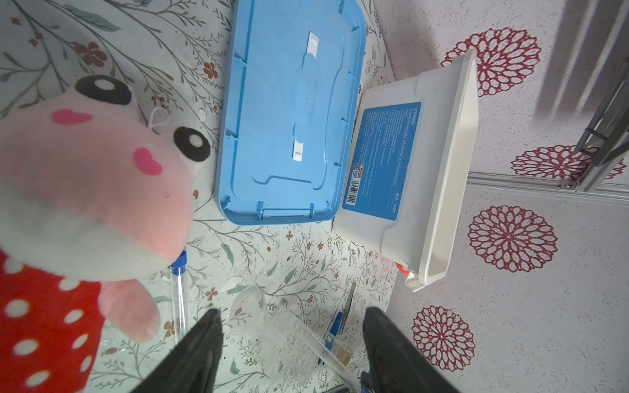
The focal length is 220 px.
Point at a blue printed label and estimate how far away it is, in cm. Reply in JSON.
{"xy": [383, 149], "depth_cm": 37.6}
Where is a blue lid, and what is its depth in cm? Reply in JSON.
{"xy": [298, 41], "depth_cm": 28.9}
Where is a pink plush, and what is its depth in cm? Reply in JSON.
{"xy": [97, 176], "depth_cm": 10.8}
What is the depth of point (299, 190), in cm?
33.7
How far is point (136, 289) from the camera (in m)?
0.146
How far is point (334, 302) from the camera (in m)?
0.487
